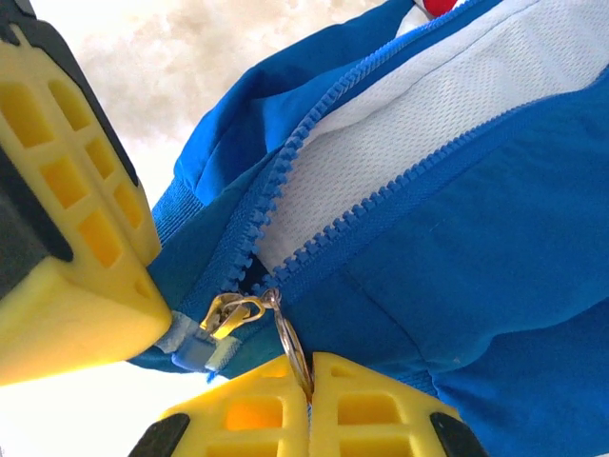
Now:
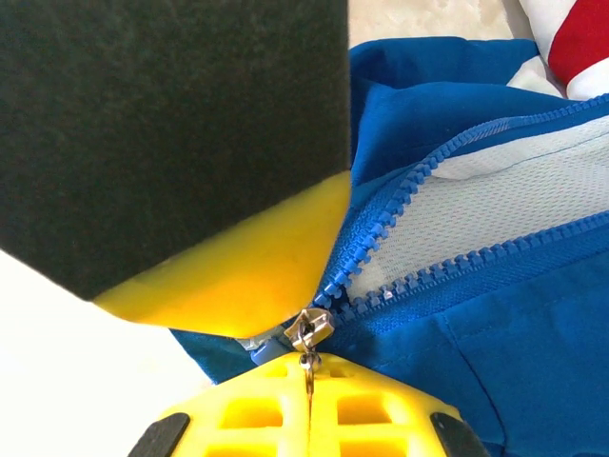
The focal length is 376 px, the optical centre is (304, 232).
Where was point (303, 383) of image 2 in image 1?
moved
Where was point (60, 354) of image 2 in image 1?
[69, 413]
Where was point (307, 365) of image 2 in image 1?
moved
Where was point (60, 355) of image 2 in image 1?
[69, 414]
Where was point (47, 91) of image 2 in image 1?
out of view
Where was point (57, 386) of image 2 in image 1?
[73, 437]
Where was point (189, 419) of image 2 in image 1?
on the gripper
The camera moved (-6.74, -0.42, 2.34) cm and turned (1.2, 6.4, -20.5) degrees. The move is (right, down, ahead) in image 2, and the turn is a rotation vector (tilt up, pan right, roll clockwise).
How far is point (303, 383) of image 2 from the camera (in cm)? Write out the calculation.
In image 1: it moved, so can't triangulate
Depth ≈ 7.4 cm
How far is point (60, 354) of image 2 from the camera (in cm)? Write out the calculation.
In image 1: (69, 413)
Lens distortion: small
Without the rotation = (69, 413) rotated by (-1.2, -6.4, 20.5) degrees = (-53, 328)
Shift in x = -53 − 60 = -113 px
Pixels from centre = -53 − 304 = -357 px
Depth = (focal length × move right − pixels from centre × move ahead) ÷ shift = (376 × (-6.74) − (-357) × 2.34) ÷ (-113) = (-2534.24 − (-835.38)) ÷ (-113) = -1698.86 ÷ (-113) = 15.0 cm
